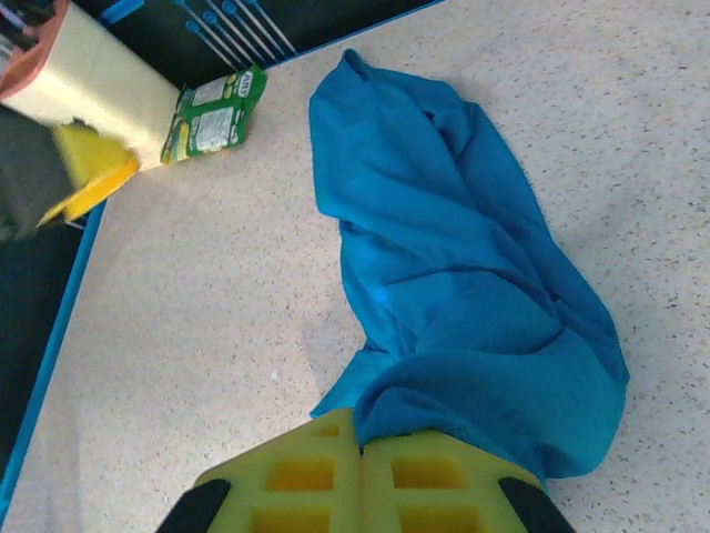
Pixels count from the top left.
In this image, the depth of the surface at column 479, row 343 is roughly 10.6 in.
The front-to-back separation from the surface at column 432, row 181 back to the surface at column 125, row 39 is 10.5 in.
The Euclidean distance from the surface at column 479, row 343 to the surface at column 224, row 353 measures 12.3 in.
